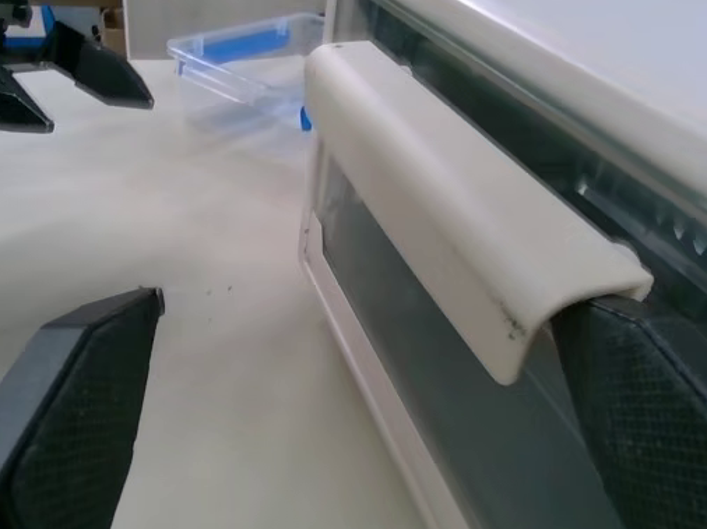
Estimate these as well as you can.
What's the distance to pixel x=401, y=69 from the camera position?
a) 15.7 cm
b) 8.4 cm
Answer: a
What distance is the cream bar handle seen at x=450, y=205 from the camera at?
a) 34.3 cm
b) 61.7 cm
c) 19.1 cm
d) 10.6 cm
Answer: d
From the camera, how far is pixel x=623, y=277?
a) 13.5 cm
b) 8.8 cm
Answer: b
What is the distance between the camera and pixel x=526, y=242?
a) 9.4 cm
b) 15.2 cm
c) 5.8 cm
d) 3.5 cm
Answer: a
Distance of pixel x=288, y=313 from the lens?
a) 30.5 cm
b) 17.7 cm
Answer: a
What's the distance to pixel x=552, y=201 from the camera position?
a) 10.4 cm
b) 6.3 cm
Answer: a
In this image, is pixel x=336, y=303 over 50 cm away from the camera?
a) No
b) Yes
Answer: a
